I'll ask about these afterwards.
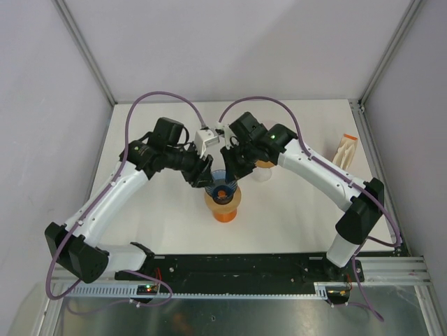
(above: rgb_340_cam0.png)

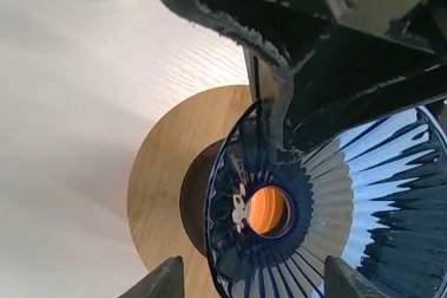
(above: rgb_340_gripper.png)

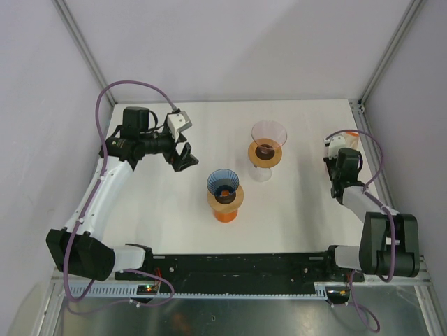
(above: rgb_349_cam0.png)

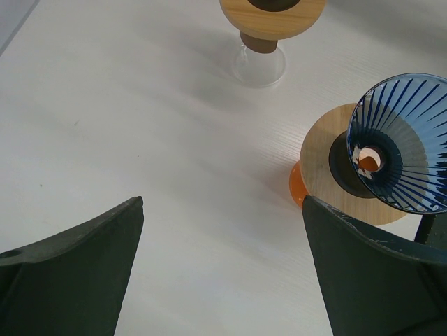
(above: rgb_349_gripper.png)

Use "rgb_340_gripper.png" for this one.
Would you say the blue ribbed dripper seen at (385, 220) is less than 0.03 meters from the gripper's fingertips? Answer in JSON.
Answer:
{"answer": false}
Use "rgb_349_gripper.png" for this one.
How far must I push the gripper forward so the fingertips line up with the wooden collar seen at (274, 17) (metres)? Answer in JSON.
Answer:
{"answer_m": 0.226}
